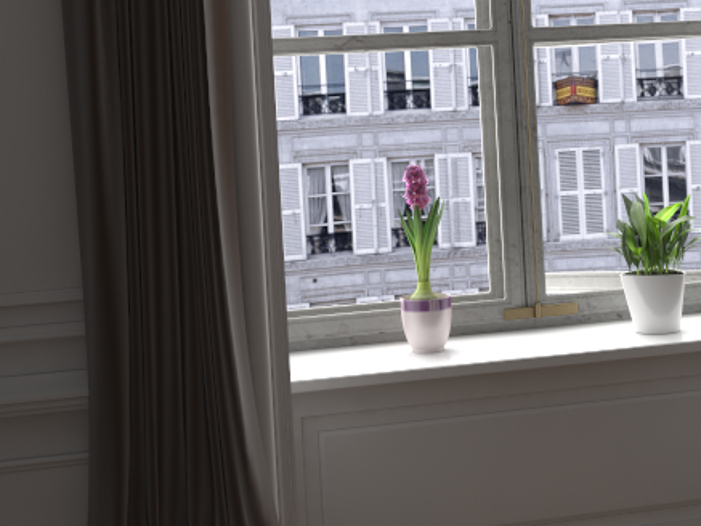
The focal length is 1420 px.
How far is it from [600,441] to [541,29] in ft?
3.58

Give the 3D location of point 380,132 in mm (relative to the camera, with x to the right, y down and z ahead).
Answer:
(144, -615, 6650)

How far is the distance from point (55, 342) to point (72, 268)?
0.15 meters

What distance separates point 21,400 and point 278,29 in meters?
3.85

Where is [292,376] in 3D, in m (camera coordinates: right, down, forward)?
(-0.13, 0.26, 3.42)

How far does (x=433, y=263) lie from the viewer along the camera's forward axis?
6754 mm

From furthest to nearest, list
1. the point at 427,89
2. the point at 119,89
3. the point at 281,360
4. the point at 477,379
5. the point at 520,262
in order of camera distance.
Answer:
the point at 427,89 → the point at 520,262 → the point at 477,379 → the point at 281,360 → the point at 119,89

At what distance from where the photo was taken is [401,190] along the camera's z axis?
6.69 meters

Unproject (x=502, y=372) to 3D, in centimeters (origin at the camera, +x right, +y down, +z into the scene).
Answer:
(38, 27, 351)

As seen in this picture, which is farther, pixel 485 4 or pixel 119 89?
pixel 485 4

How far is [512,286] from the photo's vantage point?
382 cm

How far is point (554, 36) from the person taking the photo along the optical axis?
3.77 m

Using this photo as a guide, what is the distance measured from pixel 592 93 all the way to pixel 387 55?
1009mm

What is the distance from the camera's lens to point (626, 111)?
6.73 meters

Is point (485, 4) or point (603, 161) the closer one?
point (485, 4)

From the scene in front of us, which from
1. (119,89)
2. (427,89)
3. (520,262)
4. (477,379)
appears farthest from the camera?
(427,89)

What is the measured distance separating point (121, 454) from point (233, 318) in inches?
13.4

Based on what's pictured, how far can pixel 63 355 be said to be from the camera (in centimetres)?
296

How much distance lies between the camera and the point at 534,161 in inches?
149

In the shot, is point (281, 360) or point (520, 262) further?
point (520, 262)

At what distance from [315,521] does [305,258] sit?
3.24 metres

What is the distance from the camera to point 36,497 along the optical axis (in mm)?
2979

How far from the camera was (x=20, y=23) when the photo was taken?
9.43 ft
